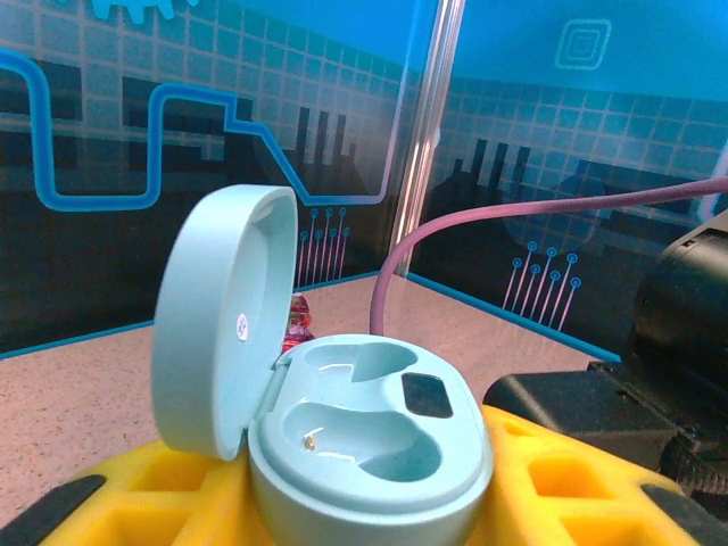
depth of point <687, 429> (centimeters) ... 14.6
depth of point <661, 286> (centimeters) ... 17.8
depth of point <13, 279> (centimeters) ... 46.3
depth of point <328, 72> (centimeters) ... 70.0
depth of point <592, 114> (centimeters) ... 73.0
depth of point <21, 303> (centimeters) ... 47.5
